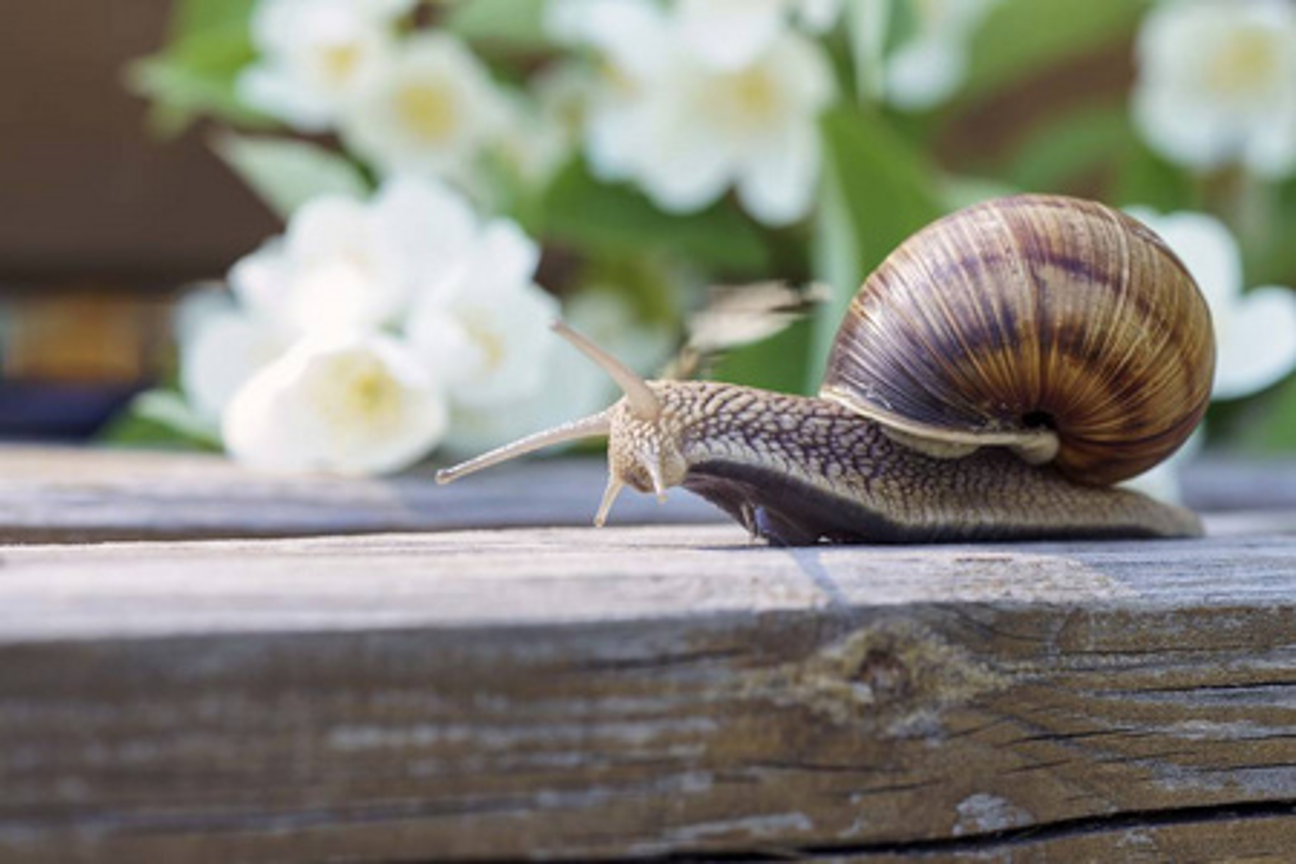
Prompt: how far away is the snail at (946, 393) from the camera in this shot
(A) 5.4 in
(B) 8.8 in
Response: B

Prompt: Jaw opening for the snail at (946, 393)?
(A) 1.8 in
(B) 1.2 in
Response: B

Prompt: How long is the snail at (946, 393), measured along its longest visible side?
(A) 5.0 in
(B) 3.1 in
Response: B

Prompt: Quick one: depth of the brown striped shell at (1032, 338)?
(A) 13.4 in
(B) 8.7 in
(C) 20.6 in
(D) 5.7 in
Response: B

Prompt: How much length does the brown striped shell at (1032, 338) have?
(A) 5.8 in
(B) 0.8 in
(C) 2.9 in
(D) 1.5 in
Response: D

